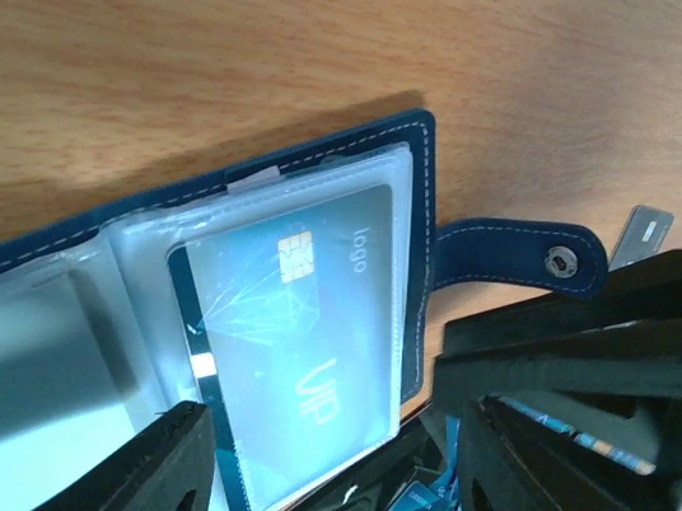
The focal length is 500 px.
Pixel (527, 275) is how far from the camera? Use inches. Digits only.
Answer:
5.7
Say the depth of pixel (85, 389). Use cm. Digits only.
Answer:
9.7
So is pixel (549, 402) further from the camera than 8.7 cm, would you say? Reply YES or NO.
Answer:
YES
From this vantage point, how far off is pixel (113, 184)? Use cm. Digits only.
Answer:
9.0
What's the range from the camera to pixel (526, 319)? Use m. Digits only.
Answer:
0.152
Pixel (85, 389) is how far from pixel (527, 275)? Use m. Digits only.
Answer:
0.118
